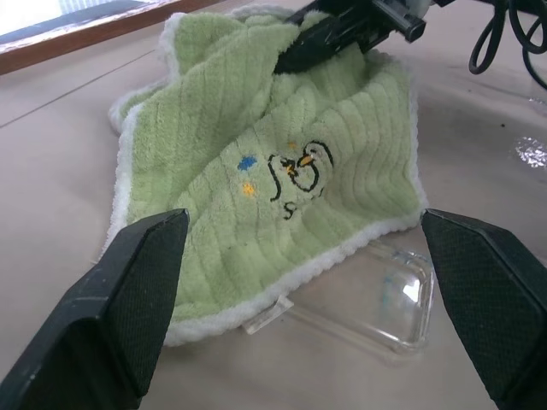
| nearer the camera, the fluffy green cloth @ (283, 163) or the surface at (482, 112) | the fluffy green cloth @ (283, 163) |
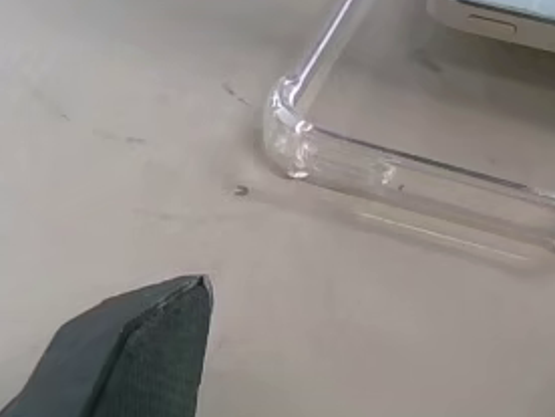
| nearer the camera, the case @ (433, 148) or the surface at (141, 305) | the surface at (141, 305) |
